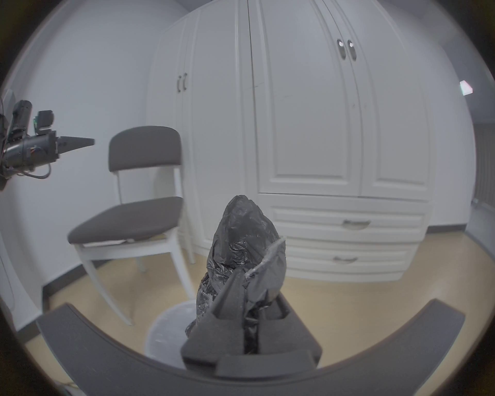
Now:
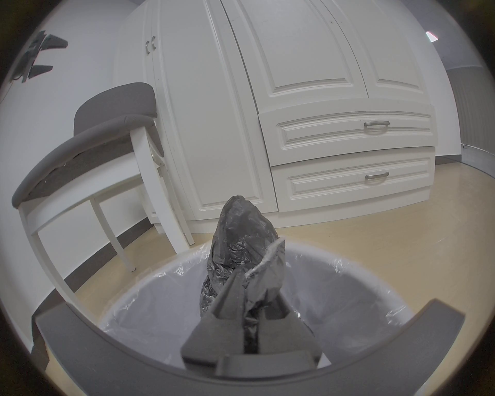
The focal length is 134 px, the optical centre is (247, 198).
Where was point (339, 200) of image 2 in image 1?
[307, 267]
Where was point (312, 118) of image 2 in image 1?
[299, 208]
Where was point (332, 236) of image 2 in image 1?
[292, 292]
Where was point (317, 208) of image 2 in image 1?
[289, 267]
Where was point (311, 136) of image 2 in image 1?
[294, 221]
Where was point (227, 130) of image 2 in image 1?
[233, 195]
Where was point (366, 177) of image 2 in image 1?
[335, 258]
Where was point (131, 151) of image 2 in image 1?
[164, 238]
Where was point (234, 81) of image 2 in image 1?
[246, 157]
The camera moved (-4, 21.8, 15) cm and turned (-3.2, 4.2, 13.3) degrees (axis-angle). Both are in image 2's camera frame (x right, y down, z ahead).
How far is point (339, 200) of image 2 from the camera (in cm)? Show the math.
Same point in image 1: (307, 267)
Lens distortion: too large to triangulate
Depth ≈ 44.2 cm
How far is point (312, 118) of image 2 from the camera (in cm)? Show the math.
Same point in image 1: (299, 208)
Lens distortion: too large to triangulate
Depth ≈ 35.8 cm
